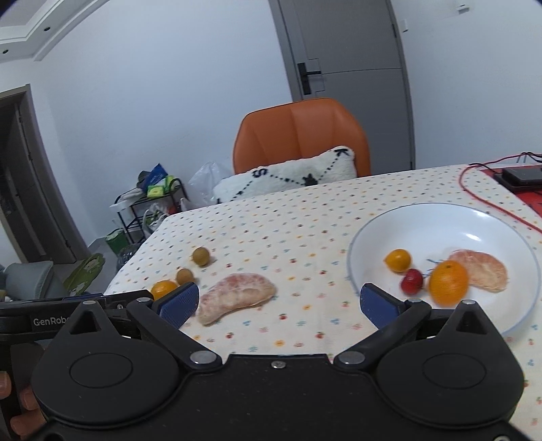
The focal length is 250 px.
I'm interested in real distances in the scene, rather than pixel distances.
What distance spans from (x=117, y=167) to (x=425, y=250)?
2.42 meters

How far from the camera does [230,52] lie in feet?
4.90

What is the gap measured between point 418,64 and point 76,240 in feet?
11.41

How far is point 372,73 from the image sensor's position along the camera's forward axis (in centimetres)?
150.5

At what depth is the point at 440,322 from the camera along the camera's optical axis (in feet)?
0.24

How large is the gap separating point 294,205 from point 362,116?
1.54 m

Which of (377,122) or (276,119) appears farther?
(377,122)

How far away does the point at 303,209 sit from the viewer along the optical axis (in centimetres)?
44.0

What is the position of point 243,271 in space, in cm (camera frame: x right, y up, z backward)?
(-4.5, -6.2, -32.0)

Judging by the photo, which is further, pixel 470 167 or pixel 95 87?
pixel 95 87

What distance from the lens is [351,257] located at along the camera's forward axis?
0.24 m

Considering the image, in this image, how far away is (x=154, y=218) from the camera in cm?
175.8

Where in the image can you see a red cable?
(488,203)

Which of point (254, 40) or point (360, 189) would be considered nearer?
point (360, 189)

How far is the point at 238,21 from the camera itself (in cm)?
137.0

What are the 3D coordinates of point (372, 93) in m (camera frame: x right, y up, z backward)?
(0.682, 0.943, -1.579)

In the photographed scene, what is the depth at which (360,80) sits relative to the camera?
1540mm

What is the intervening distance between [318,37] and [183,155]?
137.9cm
